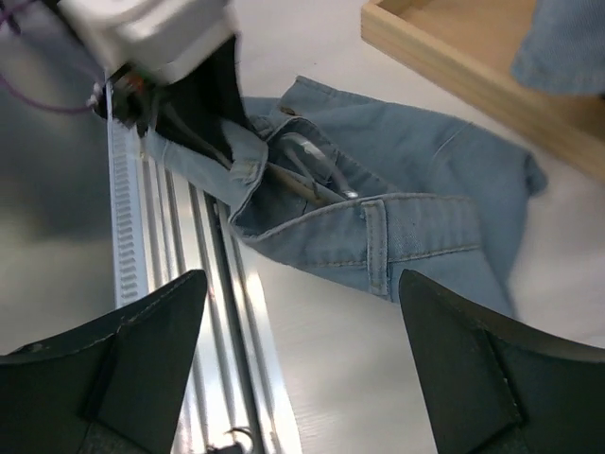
Between the spot at pixel (205,130) and the spot at pixel (562,172), the object deeper in the scene is the spot at pixel (562,172).
As far as I can tell, the spot at pixel (413,78) is 51.0 cm from the camera.
The range from the camera to the spot at pixel (33,177) is 53.5 cm.
